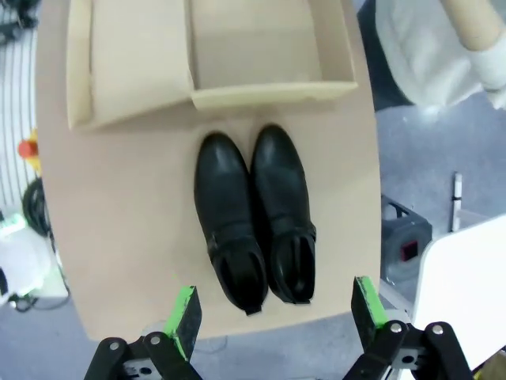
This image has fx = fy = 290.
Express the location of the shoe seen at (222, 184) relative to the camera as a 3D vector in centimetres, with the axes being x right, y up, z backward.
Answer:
(-4.1, 1.8, -39.8)
